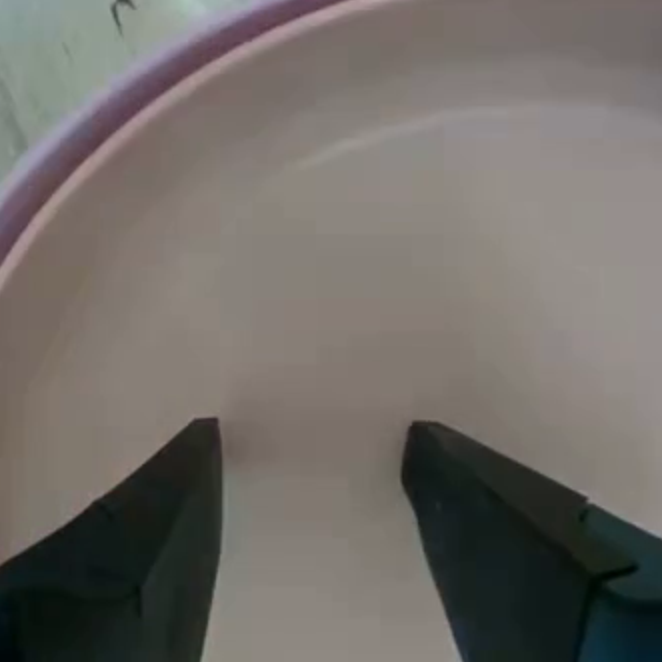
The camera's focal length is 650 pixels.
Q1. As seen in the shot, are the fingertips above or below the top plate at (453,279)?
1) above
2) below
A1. 2) below

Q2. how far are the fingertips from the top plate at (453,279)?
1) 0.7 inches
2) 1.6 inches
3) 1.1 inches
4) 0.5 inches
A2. 2) 1.6 inches

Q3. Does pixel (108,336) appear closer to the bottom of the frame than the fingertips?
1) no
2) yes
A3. 1) no

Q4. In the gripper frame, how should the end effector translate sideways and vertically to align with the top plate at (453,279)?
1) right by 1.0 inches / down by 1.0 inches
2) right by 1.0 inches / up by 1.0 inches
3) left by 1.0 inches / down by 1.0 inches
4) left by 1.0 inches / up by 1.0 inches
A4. 2) right by 1.0 inches / up by 1.0 inches

